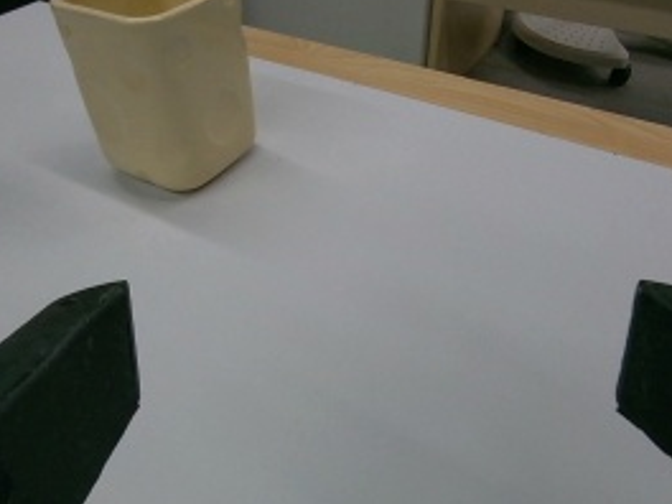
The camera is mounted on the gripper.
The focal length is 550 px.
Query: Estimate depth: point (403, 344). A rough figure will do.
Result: Its depth is about 26 centimetres.
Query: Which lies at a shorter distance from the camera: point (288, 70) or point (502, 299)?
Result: Point (502, 299) is nearer.
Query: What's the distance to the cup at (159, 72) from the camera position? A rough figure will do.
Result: 28 centimetres, roughly.
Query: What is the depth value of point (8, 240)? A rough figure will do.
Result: The camera is 31 centimetres from point (8, 240).
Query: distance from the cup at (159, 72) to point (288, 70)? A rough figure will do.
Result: 21 centimetres or so.
